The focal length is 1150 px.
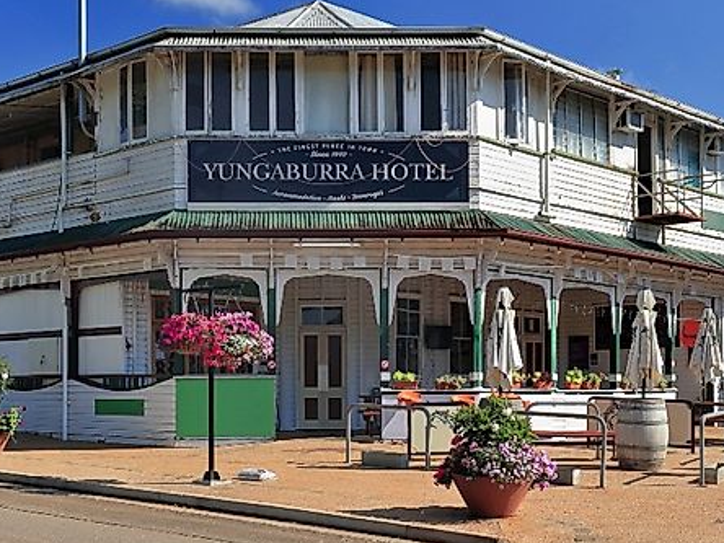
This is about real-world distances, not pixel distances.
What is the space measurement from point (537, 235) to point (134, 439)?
8.17m

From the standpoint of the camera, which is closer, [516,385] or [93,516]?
[93,516]

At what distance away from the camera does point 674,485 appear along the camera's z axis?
46.7 ft

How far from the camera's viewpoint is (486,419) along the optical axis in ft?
37.7

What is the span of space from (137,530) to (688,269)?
17.4 meters

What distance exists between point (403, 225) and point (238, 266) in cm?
305

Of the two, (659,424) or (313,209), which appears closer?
(659,424)

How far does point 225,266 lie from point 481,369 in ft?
16.3

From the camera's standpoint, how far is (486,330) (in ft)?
77.3

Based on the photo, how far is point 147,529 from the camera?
11.5 metres

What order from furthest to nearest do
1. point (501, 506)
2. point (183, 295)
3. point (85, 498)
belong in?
point (183, 295) > point (85, 498) > point (501, 506)

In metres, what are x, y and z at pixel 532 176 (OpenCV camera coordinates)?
(3.34, -1.85, 22.66)

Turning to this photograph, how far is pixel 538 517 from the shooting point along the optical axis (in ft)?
38.2

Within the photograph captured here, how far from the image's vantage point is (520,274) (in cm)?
2159

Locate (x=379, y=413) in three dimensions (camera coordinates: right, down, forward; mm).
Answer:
(299, 2491, 20119)

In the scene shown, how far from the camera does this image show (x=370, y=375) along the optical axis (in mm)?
22712

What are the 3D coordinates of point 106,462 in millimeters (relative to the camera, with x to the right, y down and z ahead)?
(-3948, 2950, 17650)

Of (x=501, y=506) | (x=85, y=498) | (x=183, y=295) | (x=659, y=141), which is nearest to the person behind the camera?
(x=501, y=506)

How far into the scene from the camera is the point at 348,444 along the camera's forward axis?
16921mm

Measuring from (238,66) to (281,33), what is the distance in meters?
1.03

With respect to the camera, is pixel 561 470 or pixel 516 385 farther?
pixel 516 385

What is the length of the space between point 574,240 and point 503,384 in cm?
410

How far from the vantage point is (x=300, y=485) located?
14.4 meters
